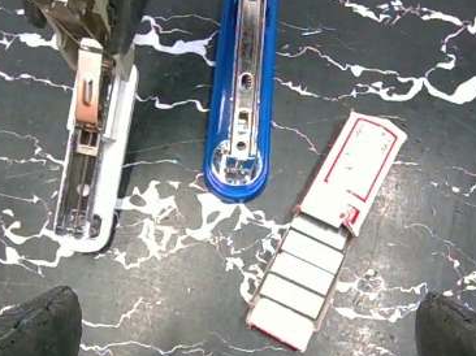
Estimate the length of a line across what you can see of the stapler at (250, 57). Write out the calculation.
Actual size ≈ 3.4 cm
Opposite edges: (216, 55), (274, 60)
Size in pixels = sqrt((274 - 216)^2 + (60 - 55)^2) = 58 px
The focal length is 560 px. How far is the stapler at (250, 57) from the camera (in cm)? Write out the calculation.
Depth = focal length * actual size / size in pixels = 560 * 3.4 / 58 = 32.8 cm
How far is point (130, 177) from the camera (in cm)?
31.9
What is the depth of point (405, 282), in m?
0.322
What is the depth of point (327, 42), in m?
0.344
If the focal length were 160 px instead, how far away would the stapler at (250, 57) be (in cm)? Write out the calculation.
Depth = focal length * actual size / size in pixels = 160 * 3.4 / 58 = 9.4 cm
